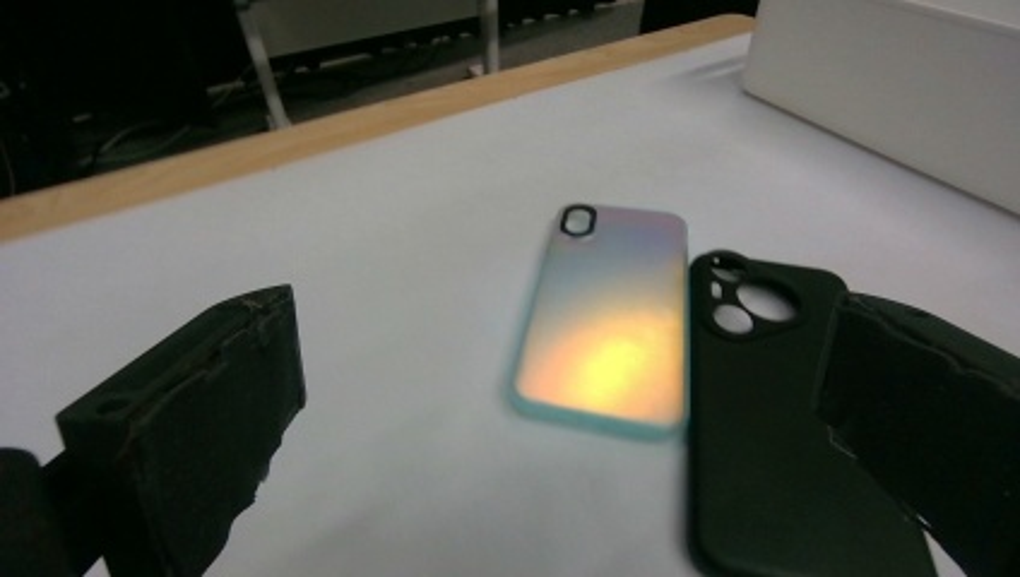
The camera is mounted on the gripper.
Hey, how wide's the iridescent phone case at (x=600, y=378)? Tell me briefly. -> Probably around 7.3 centimeters.
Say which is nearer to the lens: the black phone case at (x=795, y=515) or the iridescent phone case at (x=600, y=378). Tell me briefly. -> The black phone case, I think.
